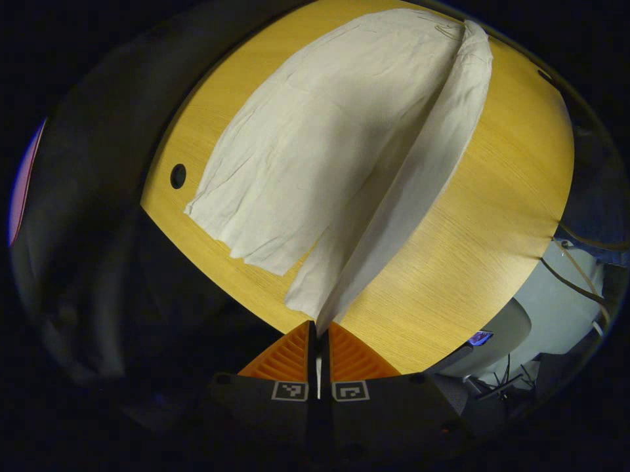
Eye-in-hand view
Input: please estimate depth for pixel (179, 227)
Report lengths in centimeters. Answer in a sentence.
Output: From the lens, pixel (179, 227) is about 33.3 centimeters away.
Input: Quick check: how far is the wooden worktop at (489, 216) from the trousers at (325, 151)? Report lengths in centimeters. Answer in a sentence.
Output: The distance from the wooden worktop at (489, 216) to the trousers at (325, 151) is 22.3 centimeters.
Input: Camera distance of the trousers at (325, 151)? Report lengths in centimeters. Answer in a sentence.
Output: In this image, the depth of the trousers at (325, 151) is roughly 22.6 centimeters.
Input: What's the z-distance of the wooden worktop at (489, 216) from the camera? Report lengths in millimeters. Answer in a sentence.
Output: The distance between the lens and the wooden worktop at (489, 216) is 194 millimeters.
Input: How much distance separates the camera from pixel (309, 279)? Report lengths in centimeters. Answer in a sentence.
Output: Pixel (309, 279) sits 27.3 centimeters from the camera.
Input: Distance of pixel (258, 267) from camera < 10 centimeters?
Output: No
